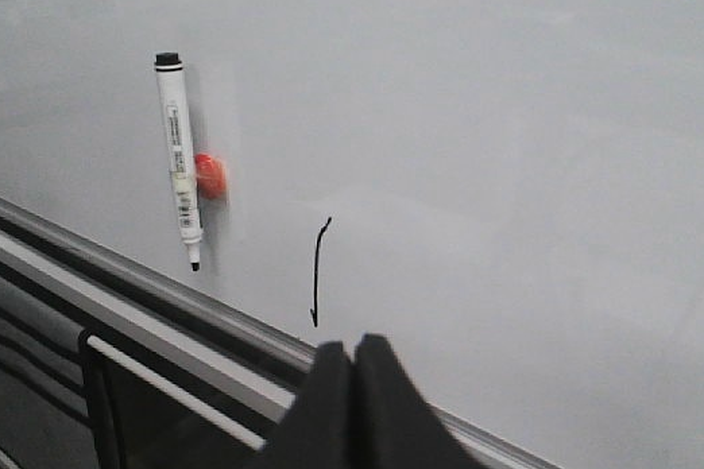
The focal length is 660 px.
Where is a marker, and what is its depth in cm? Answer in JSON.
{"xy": [169, 68], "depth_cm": 37.5}
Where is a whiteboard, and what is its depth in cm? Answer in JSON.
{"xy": [522, 95], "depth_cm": 27.0}
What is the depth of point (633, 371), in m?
0.279
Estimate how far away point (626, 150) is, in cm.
25.2
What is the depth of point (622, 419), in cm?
29.1
